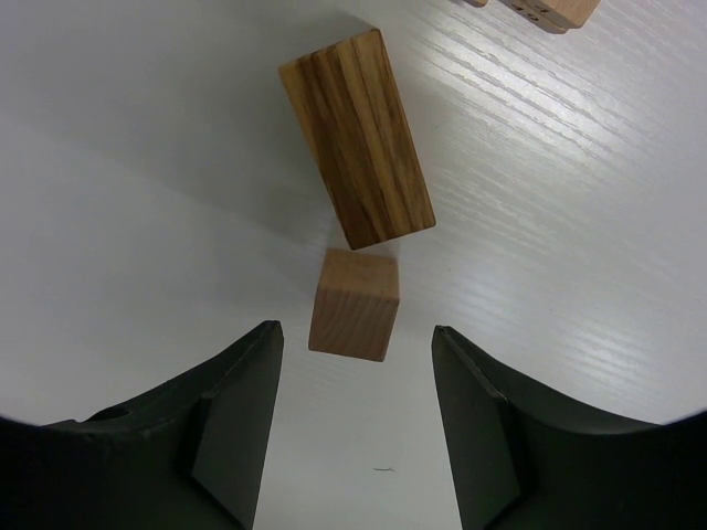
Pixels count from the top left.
The gap from the gripper tips to the grain-faced block @ (343, 88) is around 7.7 cm.
